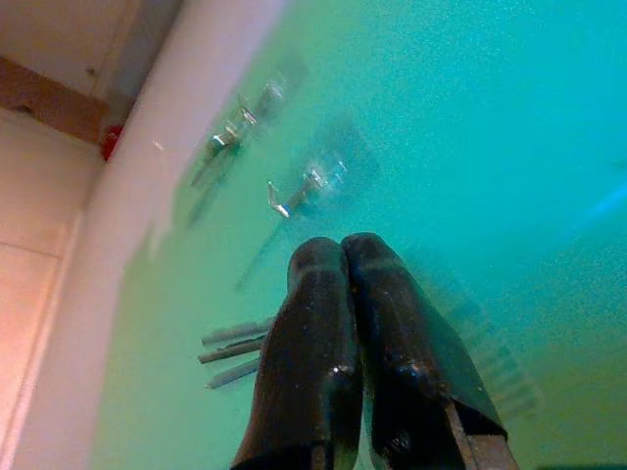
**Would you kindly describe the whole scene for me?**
Two dark gripper fingers reach up from the bottom of the view over a smooth green and turquoise surface. Small clear pieces with shiny metal hooks are on the surface, and a few thin dark strips show beside the fingers. A pale, blurry area with a brownish band and a small red spot is visible at the upper left.

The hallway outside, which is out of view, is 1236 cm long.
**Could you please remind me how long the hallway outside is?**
1236 cm

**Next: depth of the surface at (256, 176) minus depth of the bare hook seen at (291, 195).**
4.1 centimetres

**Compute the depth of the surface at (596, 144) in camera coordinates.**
9.0 centimetres

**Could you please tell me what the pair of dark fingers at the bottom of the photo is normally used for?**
They are normally used for gripping and picking up objects.

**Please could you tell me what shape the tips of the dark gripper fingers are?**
The tips are rounded.

